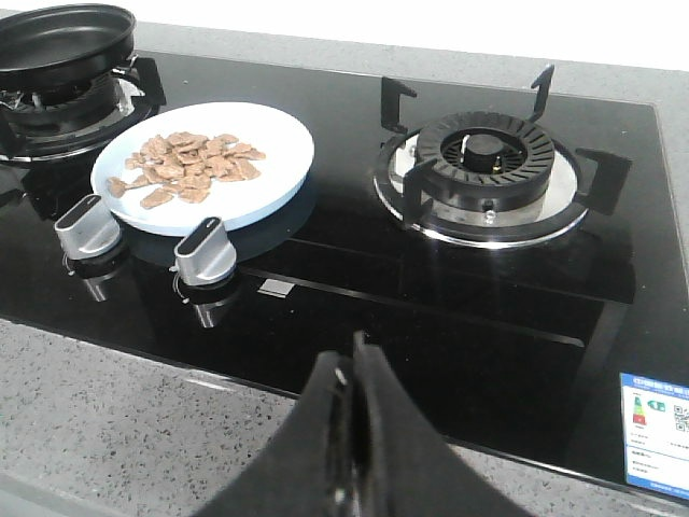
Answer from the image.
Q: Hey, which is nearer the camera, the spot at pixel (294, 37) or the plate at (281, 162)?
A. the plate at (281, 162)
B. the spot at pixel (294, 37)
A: A.
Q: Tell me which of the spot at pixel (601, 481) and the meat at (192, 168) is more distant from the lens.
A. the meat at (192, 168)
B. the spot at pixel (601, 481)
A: A.
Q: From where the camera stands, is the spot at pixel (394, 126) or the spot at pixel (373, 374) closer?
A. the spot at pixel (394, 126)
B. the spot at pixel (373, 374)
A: B.
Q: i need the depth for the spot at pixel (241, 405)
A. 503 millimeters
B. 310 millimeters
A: B.
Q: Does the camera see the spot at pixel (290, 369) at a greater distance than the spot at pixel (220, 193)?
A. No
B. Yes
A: A.
